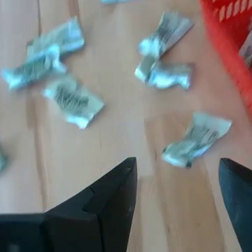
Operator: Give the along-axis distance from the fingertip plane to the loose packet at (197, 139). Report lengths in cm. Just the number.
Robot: 7.2
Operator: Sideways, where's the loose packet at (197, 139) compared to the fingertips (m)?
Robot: right 0.021
